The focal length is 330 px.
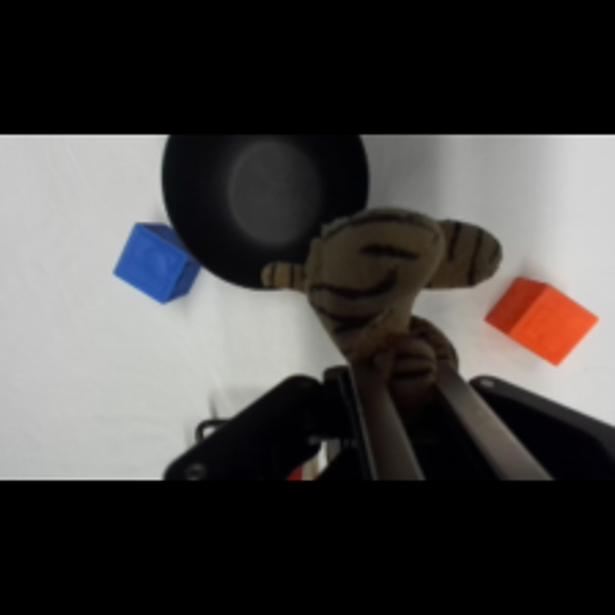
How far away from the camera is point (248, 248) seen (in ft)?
1.110

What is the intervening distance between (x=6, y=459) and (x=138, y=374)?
22.6cm

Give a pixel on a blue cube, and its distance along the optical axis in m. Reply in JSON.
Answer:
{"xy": [155, 262], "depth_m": 0.310}

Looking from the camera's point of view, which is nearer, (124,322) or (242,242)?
(242,242)

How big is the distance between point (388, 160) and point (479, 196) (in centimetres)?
9.5

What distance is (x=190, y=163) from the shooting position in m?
0.298

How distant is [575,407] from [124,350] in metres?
0.505

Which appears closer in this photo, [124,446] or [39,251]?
[39,251]

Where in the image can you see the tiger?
(380, 273)

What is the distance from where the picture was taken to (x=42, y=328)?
0.386 metres

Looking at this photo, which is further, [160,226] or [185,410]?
[185,410]

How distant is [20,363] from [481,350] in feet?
1.746

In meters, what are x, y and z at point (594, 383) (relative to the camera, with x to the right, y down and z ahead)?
(0.303, 0.076, 0.352)

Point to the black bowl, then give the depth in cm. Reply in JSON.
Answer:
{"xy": [262, 193], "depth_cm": 33.5}

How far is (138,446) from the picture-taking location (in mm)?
410

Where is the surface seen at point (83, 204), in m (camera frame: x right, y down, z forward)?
(-0.239, -0.114, 0.353)

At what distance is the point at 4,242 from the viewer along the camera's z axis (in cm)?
36.8

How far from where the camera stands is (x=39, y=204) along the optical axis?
14.04 inches

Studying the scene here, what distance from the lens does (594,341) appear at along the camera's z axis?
1.127ft

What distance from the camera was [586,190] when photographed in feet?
1.035
